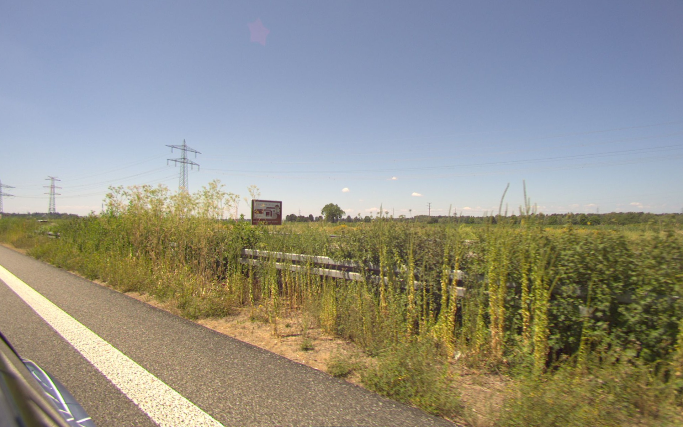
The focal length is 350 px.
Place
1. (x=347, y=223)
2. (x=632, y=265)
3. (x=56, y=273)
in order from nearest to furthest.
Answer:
(x=632, y=265) → (x=347, y=223) → (x=56, y=273)

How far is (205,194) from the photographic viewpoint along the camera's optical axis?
7.57 m

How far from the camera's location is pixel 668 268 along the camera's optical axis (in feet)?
10.3

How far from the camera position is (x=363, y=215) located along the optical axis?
5.57 metres

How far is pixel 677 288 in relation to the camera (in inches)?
112

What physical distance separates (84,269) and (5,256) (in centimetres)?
926

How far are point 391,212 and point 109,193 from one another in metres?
8.48

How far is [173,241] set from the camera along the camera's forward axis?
7.95m

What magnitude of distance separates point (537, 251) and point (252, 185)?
564 centimetres

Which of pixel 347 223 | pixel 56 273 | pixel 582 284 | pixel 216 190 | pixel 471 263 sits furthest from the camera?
pixel 56 273

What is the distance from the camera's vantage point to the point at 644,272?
3113mm

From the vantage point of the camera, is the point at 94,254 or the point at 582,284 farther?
the point at 94,254

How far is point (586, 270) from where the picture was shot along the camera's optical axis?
10.8 feet

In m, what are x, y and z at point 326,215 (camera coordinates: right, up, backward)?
(-0.16, -0.06, -5.74)

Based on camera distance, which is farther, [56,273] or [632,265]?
[56,273]

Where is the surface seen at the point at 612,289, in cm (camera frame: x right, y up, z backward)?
(243, -66, -312)

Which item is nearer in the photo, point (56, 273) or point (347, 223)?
point (347, 223)

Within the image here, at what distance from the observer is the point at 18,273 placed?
9.87m

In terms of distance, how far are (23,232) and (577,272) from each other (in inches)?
1147

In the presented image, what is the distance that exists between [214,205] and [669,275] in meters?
6.70

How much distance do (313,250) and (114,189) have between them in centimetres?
655

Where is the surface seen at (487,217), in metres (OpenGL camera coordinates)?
(1.53, -0.05, -3.60)

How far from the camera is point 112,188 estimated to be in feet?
31.0
